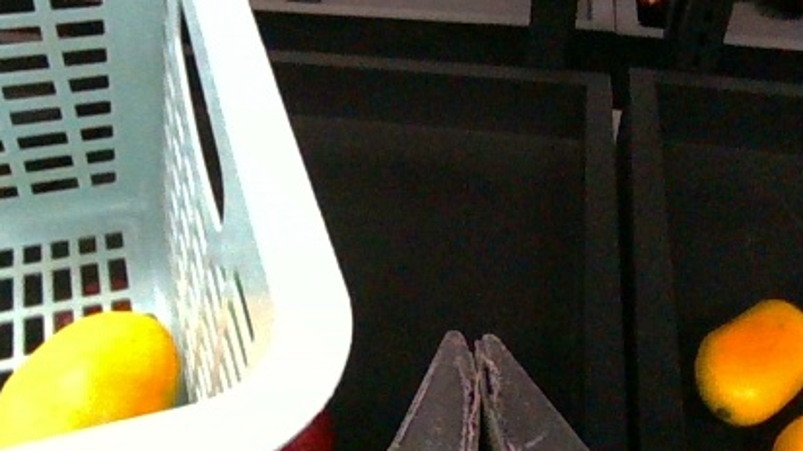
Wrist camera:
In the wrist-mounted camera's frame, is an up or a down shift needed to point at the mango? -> Down, in the camera frame.
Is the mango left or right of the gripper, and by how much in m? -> 0.130m to the left, more or less.
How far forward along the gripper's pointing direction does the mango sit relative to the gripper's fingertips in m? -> The mango is 0.141m ahead.
